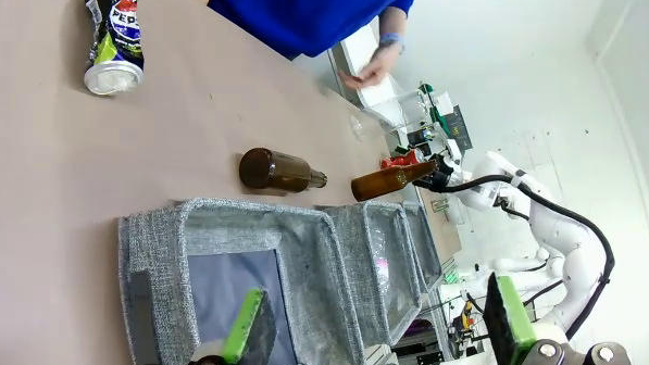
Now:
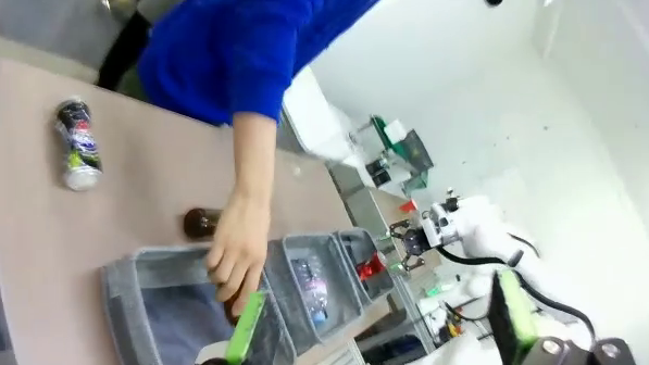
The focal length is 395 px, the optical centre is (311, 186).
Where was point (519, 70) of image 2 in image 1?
[569, 67]
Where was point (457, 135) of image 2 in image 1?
[496, 120]
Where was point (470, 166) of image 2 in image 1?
[504, 155]
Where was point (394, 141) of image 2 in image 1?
[441, 114]
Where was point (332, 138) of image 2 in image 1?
[388, 100]
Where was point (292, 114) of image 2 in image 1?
[353, 63]
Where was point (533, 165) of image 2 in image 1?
[568, 166]
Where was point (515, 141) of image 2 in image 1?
[555, 139]
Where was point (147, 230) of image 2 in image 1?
[193, 170]
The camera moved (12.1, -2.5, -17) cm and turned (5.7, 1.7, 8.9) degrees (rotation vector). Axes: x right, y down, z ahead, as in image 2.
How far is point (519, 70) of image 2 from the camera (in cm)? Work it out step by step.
In image 1: (569, 67)
Lens distortion: too large to triangulate
Depth by eye ≈ 335.0 cm
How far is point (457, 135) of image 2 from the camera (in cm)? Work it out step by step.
In image 1: (496, 120)
Lens distortion: too large to triangulate
Depth by eye ≈ 363.1 cm
